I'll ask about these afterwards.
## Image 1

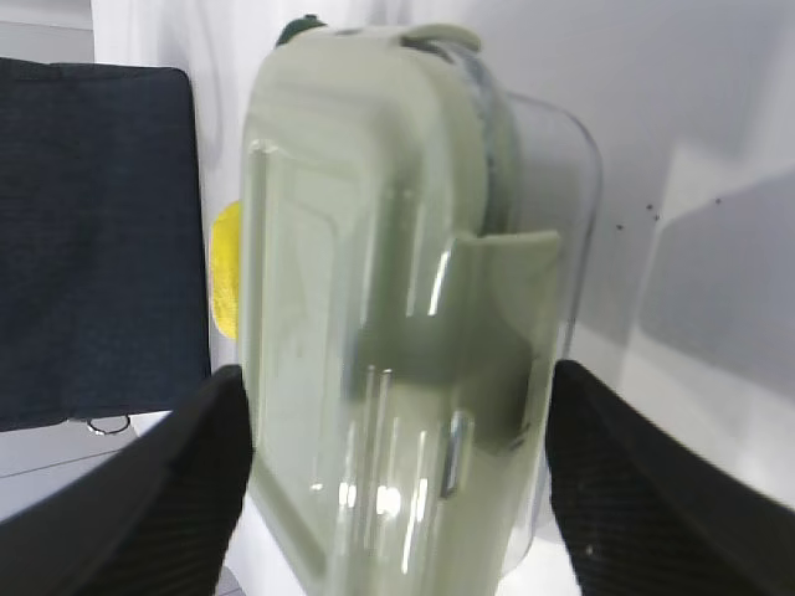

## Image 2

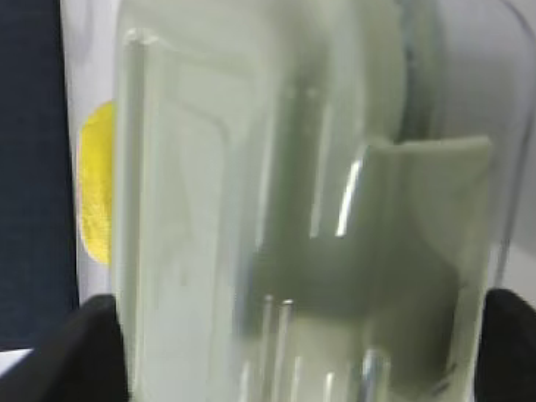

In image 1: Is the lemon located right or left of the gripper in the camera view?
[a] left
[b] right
a
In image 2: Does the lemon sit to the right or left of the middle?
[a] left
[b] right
a
